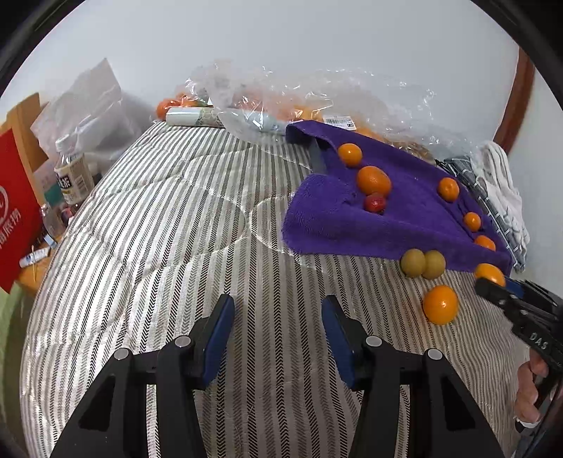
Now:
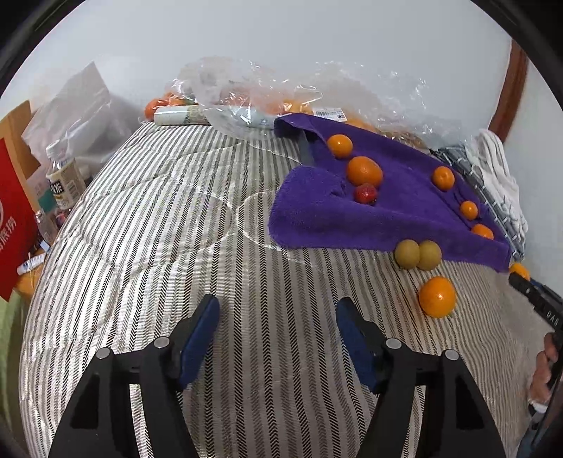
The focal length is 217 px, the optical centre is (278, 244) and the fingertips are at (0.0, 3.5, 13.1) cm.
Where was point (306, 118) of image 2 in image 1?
[317, 126]
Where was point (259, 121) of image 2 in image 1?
[271, 126]
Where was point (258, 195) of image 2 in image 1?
[271, 200]
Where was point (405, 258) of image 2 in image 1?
[411, 266]
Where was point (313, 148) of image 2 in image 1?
[325, 156]
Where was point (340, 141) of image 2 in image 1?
[350, 150]
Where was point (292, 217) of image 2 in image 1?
[305, 224]
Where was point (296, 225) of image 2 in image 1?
[309, 232]
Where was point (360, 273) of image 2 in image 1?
[368, 280]
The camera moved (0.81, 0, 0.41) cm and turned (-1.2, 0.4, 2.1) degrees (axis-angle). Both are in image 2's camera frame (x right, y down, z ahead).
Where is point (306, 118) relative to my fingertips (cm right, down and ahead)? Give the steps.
In image 1: (317, 126)
Lens distortion: too large to triangulate
Depth ~ 24.3 cm
Right of the camera ~ 3.6 cm
Down from the camera ~ -16.1 cm
From the fingertips = (right, down, depth) - fingertips = (3.6, -16.1, 24.3) - (0.0, 3.5, 13.1) = (3.6, -19.6, 11.2) cm
If I closed now, would that point be between the fingertips? no
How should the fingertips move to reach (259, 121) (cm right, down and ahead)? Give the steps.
In image 1: (271, 126)
Lens distortion: too large to triangulate
Depth ~ 27.1 cm
Right of the camera ~ -2.6 cm
Down from the camera ~ -17.4 cm
From the fingertips = (right, down, depth) - fingertips = (-2.6, -17.4, 27.1) - (0.0, 3.5, 13.1) = (-2.6, -20.9, 14.0) cm
If I closed now, would that point be between the fingertips? no
